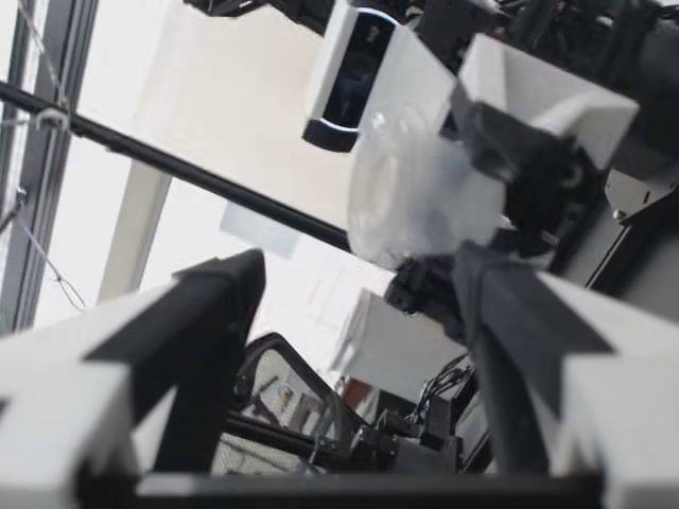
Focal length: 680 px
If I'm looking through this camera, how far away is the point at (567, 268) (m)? about 0.79 meters
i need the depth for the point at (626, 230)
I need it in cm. about 62 centimeters
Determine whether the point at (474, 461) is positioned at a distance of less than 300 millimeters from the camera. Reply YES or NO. NO
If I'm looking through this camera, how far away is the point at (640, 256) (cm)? about 62 centimeters
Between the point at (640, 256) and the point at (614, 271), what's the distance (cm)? about 3 centimeters
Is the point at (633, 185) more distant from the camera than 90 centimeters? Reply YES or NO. NO
